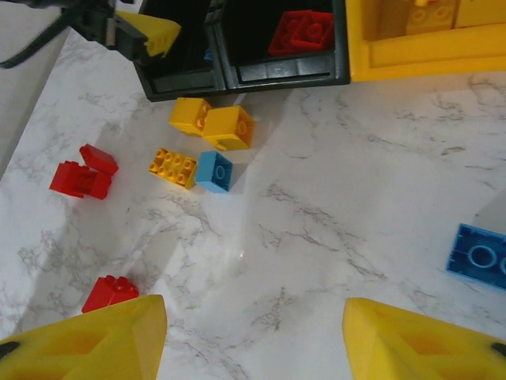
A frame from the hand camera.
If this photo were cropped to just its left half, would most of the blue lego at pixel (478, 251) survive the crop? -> No.
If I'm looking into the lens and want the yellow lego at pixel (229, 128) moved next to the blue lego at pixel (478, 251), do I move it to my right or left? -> Left.
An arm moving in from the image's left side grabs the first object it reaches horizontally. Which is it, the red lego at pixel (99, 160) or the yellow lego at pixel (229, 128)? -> The red lego.
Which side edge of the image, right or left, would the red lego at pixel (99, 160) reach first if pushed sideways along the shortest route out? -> Left.
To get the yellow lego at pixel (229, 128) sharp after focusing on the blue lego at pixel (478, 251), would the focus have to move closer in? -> No.
